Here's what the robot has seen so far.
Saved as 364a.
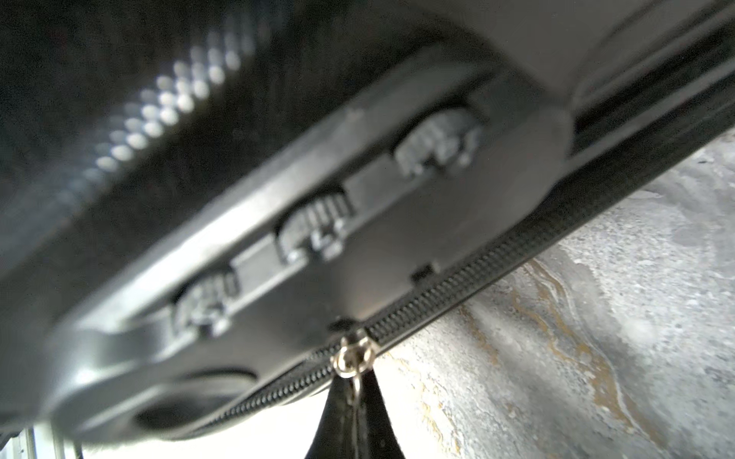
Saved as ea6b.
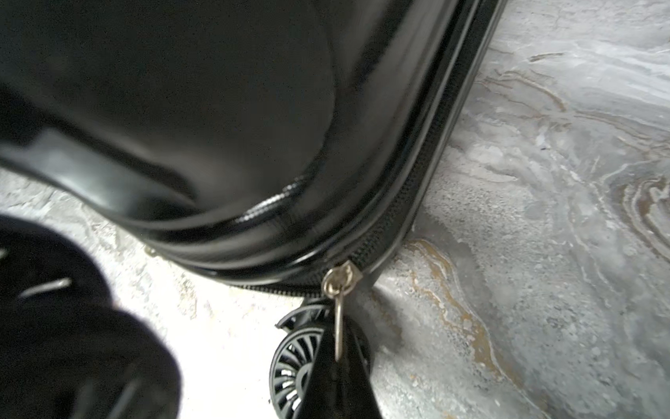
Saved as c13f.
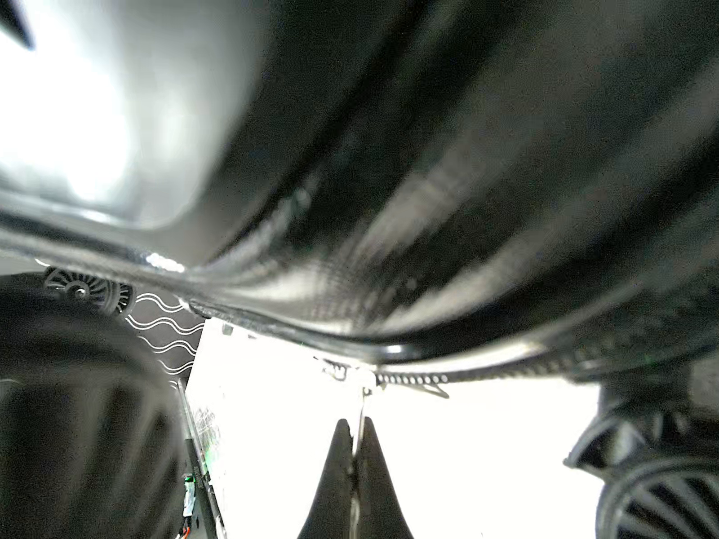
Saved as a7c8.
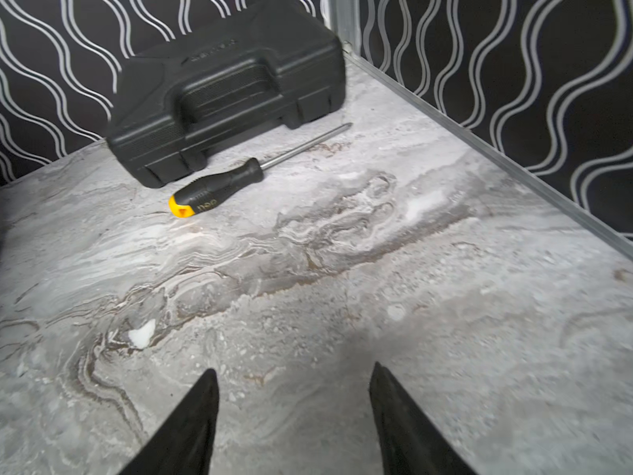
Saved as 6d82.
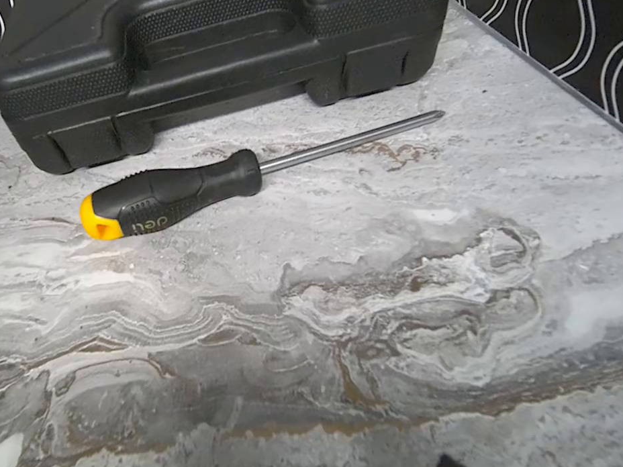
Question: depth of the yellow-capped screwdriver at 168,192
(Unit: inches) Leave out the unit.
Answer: 8.0

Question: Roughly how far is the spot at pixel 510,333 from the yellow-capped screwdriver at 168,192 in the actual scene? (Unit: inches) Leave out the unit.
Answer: 5.8

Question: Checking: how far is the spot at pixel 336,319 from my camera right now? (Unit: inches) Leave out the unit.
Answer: 7.1

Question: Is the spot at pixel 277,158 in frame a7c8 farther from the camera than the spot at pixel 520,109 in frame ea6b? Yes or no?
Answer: yes

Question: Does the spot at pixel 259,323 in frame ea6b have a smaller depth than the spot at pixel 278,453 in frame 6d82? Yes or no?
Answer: no

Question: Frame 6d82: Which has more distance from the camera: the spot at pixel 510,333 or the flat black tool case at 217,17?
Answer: flat black tool case at 217,17

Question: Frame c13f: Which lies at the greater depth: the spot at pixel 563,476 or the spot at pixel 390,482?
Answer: spot at pixel 563,476

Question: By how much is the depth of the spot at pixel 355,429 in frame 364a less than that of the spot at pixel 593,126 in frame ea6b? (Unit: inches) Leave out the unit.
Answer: 4.5

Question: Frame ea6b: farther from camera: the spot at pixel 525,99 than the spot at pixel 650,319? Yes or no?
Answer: yes

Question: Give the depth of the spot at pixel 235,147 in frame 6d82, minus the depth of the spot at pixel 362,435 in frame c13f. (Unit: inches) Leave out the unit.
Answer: 6.4

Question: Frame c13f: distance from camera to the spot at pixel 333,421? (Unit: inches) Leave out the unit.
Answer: 9.5

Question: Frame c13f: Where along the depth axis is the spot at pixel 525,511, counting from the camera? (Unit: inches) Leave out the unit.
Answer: 5.0

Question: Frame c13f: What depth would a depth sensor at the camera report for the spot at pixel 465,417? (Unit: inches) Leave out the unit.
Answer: 6.2

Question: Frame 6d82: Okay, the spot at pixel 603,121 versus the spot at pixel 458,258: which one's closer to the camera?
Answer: spot at pixel 458,258

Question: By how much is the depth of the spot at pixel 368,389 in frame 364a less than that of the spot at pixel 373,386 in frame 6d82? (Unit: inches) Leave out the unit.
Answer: 3.5

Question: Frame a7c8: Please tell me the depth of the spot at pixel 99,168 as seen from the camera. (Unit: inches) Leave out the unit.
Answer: 12.6

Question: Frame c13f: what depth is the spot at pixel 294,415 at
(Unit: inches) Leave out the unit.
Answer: 11.3

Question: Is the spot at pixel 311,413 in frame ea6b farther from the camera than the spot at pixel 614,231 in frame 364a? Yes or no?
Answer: no

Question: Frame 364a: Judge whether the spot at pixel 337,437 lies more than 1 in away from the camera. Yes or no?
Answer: yes

